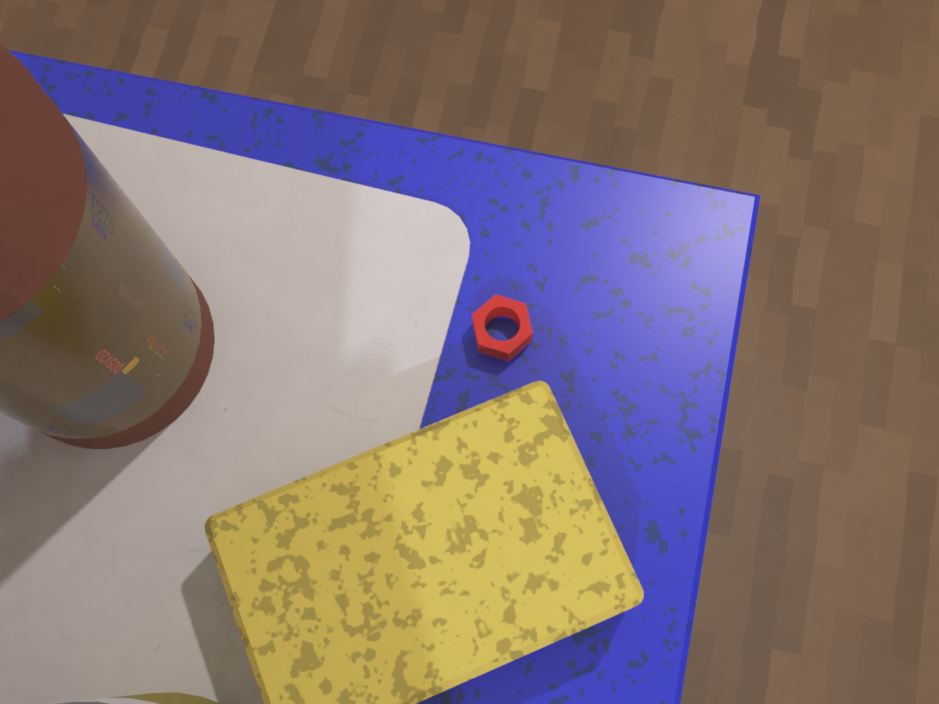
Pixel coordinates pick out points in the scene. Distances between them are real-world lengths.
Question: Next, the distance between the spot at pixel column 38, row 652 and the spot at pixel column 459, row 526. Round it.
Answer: 5 inches

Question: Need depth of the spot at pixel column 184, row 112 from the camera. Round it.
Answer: 13 inches

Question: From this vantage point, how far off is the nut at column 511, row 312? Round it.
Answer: 12 inches

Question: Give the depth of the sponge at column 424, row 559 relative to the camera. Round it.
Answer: 10 inches

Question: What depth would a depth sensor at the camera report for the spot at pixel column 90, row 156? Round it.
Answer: 8 inches

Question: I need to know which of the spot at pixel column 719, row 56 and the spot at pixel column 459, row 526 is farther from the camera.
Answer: The spot at pixel column 719, row 56

